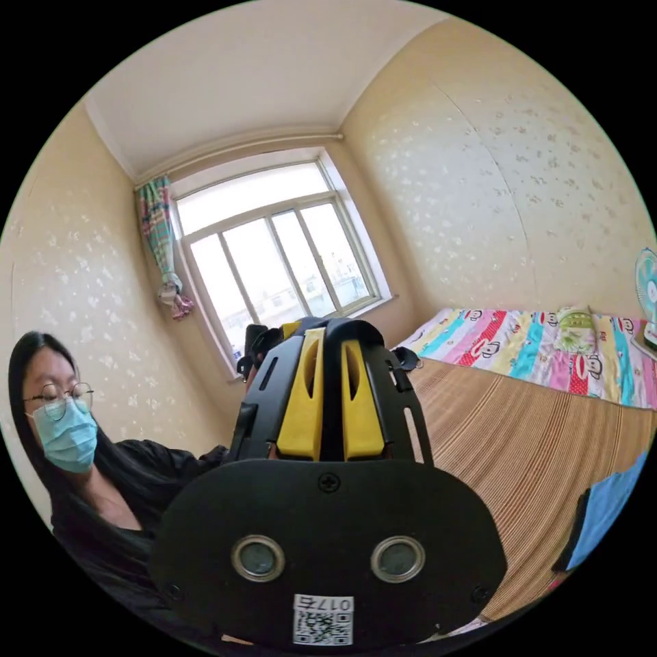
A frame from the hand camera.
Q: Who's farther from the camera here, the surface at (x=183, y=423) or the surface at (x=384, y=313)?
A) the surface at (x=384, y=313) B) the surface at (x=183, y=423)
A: A) the surface at (x=384, y=313)
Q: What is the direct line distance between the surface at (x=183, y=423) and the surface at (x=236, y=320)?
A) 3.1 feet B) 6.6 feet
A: A) 3.1 feet
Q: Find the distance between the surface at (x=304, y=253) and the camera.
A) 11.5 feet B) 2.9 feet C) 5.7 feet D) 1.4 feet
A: C) 5.7 feet
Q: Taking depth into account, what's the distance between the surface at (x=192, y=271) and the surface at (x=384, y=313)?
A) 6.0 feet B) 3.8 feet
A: A) 6.0 feet
